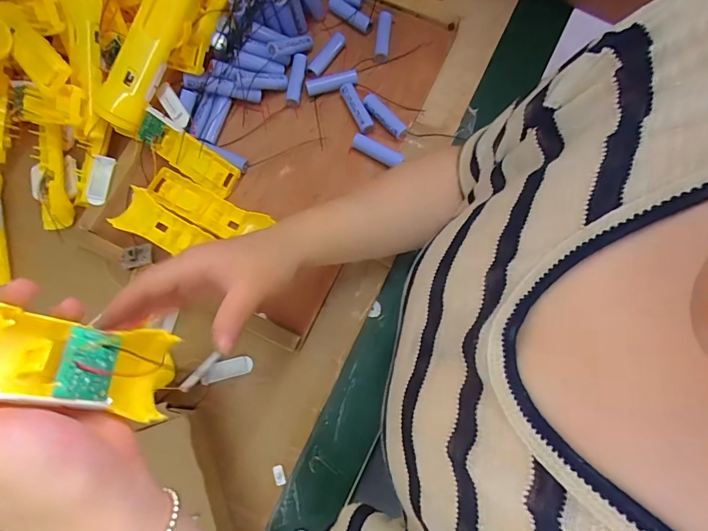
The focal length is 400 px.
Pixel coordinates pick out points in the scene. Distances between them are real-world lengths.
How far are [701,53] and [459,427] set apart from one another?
0.23 meters

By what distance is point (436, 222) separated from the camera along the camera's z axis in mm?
379

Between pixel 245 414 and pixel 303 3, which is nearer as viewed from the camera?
pixel 245 414

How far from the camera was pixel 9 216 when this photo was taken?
0.49 metres

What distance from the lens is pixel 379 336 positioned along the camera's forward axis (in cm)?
46.6

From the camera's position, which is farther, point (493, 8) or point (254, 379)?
point (493, 8)

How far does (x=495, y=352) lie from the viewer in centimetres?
22.1

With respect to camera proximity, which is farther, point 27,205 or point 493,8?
point 493,8

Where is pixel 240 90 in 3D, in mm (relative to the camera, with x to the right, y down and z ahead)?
(-137, -211, 479)

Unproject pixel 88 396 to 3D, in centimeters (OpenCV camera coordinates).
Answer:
(-13.7, 6.7, 20.3)

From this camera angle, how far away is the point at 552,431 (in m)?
0.18

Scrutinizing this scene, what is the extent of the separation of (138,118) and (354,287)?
314mm

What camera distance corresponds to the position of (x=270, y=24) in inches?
19.29

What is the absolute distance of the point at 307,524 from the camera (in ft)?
1.42

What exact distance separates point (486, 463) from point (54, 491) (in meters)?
0.20

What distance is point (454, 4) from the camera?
55.0 centimetres

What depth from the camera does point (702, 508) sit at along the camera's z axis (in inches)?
5.43

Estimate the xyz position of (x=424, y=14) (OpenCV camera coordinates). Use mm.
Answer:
(94, -333, 526)

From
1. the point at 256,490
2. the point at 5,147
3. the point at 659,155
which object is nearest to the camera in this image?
the point at 659,155

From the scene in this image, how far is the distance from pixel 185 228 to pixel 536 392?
39.4 cm

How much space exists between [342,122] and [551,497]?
1.477ft

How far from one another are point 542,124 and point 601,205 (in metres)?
0.09

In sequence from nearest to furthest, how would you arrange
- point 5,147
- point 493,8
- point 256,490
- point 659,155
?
point 659,155, point 256,490, point 5,147, point 493,8
